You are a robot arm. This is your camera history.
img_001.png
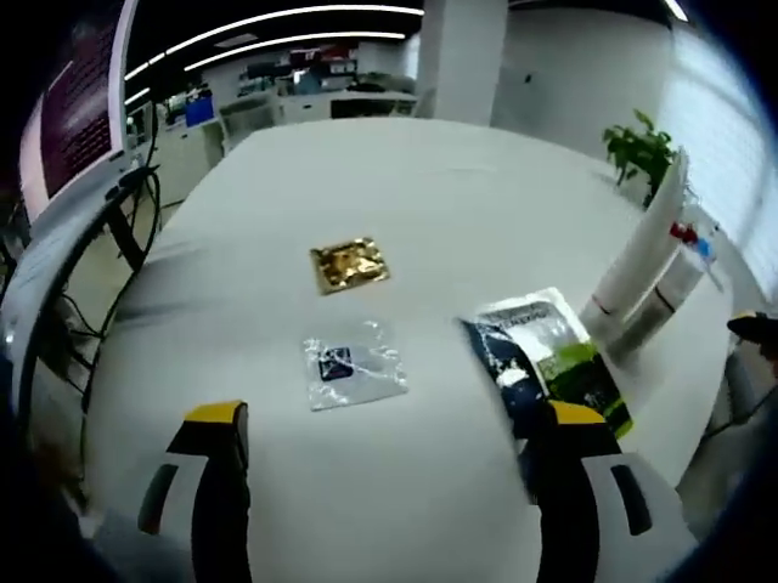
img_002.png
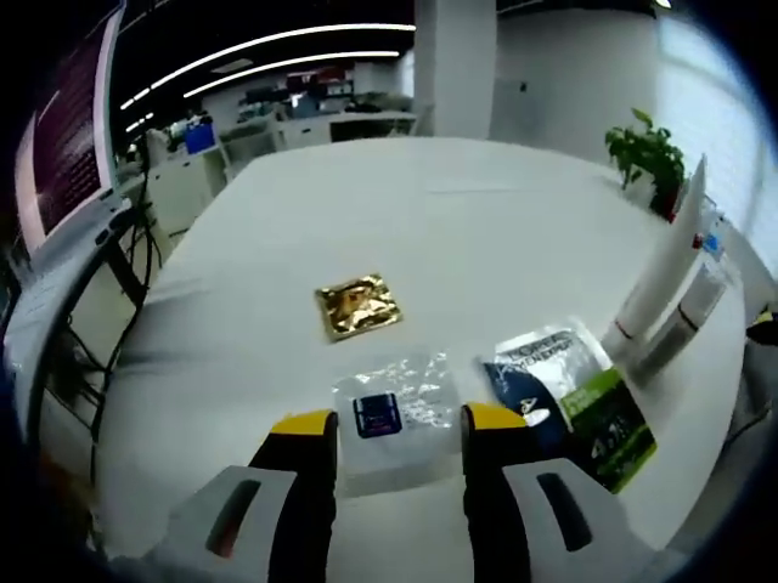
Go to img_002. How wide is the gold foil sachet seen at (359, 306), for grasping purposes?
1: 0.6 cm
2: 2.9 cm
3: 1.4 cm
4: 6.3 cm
4

